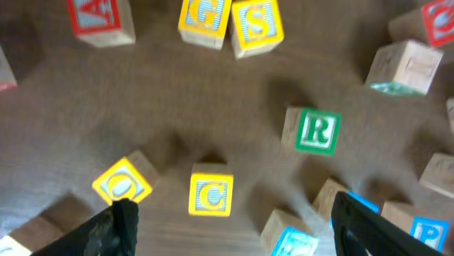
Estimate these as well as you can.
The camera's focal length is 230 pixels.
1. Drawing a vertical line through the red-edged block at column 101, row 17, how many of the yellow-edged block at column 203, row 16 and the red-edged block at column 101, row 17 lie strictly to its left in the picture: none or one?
none
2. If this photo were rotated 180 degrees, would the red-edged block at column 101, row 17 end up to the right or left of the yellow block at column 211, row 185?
right
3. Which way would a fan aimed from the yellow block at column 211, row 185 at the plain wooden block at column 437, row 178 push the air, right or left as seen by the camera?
right
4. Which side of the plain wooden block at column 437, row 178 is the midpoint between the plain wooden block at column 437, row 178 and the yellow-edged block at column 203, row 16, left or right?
left
